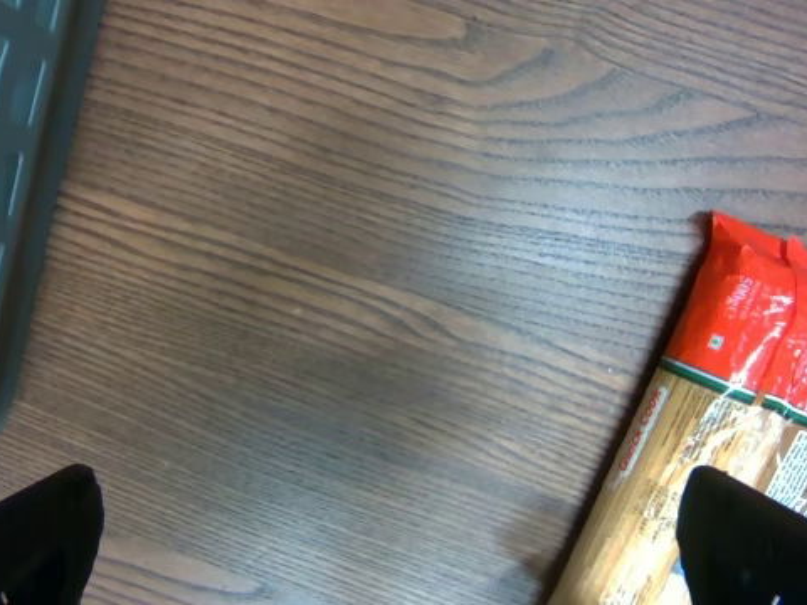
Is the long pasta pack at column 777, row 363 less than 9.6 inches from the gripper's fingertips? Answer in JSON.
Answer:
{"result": true}
